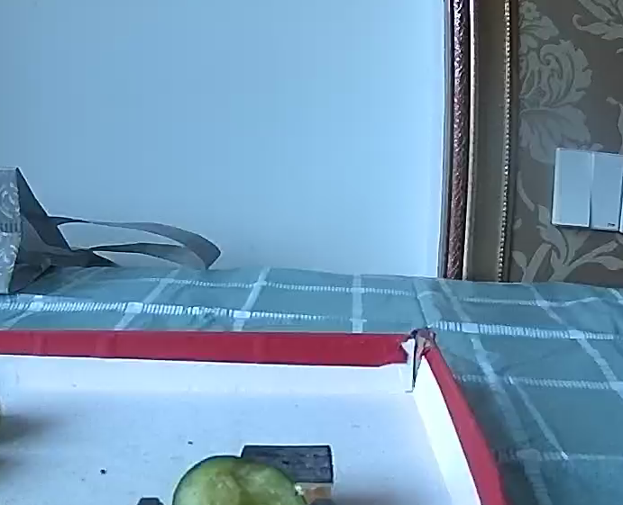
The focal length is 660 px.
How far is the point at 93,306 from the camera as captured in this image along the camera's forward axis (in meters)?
0.546

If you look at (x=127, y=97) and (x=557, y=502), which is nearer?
(x=557, y=502)

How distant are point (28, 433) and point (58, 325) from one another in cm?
19.5

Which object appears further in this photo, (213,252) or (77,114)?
(77,114)

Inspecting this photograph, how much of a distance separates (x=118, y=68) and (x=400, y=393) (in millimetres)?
621

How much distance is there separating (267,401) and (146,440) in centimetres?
7.7

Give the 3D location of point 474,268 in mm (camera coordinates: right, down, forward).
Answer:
(188, 15, 762)

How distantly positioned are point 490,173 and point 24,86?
1.971ft

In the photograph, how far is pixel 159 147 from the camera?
2.745 ft

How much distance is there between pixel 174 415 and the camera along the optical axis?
1.119ft

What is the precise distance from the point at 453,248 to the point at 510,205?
8.6 centimetres

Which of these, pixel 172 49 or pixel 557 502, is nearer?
pixel 557 502

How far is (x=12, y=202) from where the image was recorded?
22.12 inches

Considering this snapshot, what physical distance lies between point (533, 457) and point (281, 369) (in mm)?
150

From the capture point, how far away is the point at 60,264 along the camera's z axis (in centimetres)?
68.0

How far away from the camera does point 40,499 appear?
0.256 meters

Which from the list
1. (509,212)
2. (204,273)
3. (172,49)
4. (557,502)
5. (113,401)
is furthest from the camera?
(172,49)

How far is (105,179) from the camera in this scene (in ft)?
2.777

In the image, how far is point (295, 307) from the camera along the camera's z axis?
0.561 metres

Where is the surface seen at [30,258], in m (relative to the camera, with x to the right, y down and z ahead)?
(-0.266, 0.001, 0.603)

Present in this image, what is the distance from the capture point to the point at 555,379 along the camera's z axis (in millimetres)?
422

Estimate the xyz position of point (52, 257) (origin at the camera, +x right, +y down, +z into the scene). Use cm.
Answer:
(-26.4, 0.0, 65.8)

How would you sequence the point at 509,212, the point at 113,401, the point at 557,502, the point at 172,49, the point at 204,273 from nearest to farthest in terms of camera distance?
1. the point at 557,502
2. the point at 113,401
3. the point at 204,273
4. the point at 509,212
5. the point at 172,49
